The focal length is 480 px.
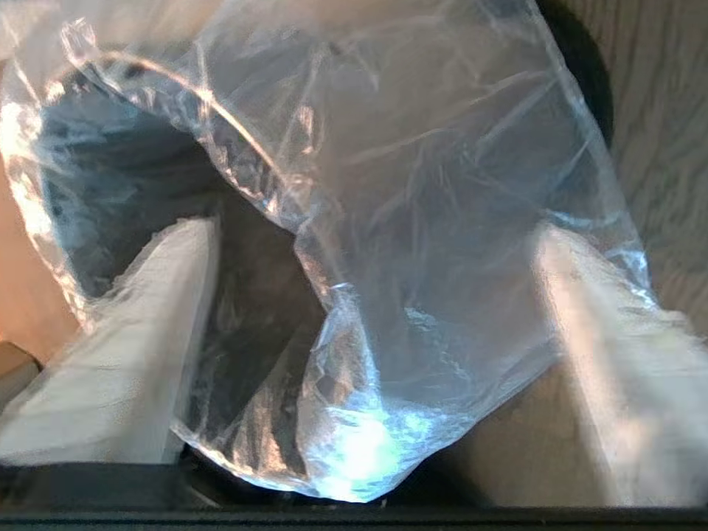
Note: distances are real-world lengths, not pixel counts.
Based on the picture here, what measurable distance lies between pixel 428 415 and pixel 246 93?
11.8 cm

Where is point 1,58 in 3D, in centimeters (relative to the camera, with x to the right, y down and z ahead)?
(-62.0, -36.5, 80.9)

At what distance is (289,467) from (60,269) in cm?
15.1

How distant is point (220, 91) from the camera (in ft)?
0.412

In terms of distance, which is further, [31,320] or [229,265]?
[31,320]

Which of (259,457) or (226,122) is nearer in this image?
(226,122)

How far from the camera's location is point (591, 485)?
0.496m

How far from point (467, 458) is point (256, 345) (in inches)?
15.30

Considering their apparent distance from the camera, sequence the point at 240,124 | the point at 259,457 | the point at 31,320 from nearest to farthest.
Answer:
the point at 240,124 < the point at 259,457 < the point at 31,320

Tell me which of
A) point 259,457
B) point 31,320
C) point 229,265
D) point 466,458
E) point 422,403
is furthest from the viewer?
point 31,320

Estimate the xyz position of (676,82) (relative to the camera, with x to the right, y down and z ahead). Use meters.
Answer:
(0.212, -0.120, 0.319)

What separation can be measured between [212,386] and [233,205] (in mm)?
118

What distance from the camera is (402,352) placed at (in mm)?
149

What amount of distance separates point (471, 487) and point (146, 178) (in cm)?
53.8

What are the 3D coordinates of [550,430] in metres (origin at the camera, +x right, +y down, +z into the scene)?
(0.199, 0.168, 0.489)

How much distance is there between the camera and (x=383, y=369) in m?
0.144

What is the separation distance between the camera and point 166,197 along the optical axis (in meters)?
0.272

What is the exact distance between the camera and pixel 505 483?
562 millimetres

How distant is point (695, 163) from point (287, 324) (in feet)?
0.978

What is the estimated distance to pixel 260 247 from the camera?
0.330m

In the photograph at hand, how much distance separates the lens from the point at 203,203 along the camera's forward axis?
0.978 feet

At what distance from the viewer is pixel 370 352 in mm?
140

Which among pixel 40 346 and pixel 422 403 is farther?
pixel 40 346
